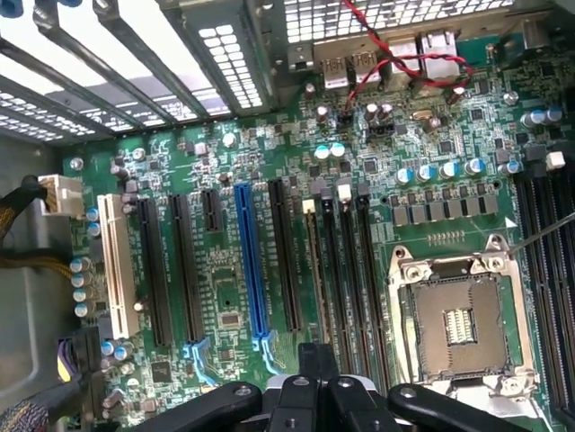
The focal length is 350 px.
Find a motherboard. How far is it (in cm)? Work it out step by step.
Pixel: (240, 240)
Edges: (72, 229), (528, 234)
Apparent size = sqrt((528 - 72)^2 + (234 - 229)^2) = 456 px
Physical size: about 28.0 cm
Distance = focal length * physical size / apparent size = 350 * 28.0 / 456 = 21.5 cm
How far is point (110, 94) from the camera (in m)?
0.17
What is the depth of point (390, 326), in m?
0.21
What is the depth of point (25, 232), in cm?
20.2
